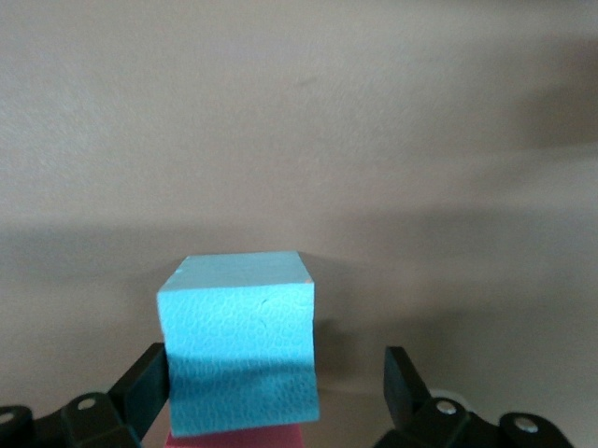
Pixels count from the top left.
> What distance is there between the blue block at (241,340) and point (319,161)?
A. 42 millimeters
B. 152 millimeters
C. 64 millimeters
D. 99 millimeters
D. 99 millimeters
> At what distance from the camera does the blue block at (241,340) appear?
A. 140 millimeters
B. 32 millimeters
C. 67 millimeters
A. 140 millimeters
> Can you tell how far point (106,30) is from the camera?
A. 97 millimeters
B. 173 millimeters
B. 173 millimeters
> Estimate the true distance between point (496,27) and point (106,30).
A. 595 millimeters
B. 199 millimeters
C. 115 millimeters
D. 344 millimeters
B. 199 millimeters
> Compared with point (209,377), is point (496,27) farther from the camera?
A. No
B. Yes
B. Yes
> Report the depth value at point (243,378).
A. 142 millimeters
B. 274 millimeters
A. 142 millimeters
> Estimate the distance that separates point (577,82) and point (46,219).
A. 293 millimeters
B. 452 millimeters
A. 293 millimeters
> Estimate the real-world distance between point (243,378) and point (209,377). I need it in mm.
13 millimeters
